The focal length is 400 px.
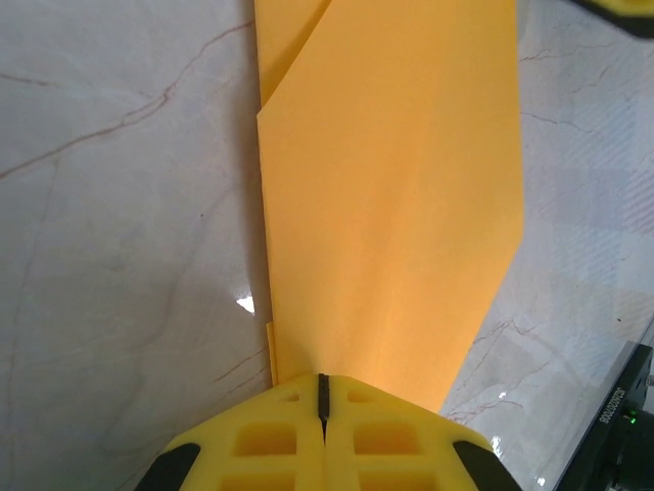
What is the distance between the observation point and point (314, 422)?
6.8 centimetres

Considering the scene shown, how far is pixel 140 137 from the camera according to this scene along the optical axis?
61 millimetres

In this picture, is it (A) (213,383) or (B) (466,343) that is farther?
(B) (466,343)

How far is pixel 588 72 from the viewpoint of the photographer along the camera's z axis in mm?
173

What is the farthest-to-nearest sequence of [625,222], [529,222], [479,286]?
1. [625,222]
2. [529,222]
3. [479,286]

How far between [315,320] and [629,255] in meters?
0.302

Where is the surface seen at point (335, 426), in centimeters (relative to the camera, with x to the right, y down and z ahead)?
(0.2, 3.0, 6.8)

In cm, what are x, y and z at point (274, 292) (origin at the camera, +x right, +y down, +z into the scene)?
(-0.9, 0.9, 8.1)

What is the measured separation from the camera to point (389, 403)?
7.5cm

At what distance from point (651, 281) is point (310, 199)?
0.415 m

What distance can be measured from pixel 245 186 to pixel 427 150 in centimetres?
5.4

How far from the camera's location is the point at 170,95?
6.3 centimetres

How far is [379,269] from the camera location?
98 millimetres

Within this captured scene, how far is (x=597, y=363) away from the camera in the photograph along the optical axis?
27.9 cm

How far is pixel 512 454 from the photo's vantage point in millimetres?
196

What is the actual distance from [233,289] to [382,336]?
46mm

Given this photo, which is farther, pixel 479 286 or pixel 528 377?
pixel 528 377
